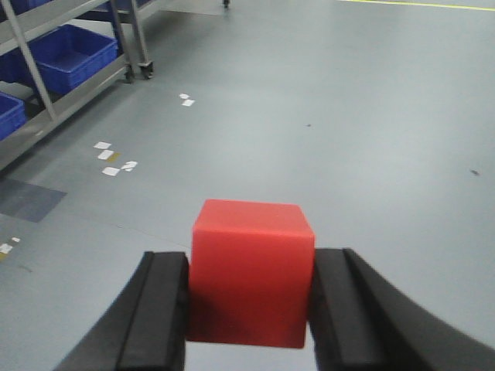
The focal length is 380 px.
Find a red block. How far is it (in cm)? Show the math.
Location: (253, 279)
Edge pixels: (188, 269), (312, 277)
Apparent size = √((312 − 188)² + (277 − 269)²) = 124 px
True size ≈ 3.6 cm
Depth = focal length × true size ÷ apparent size = 380 × 3.6 ÷ 124 = 11.0 cm
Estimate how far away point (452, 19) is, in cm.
272.5
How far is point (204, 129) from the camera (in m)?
1.86
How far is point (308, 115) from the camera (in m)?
1.88
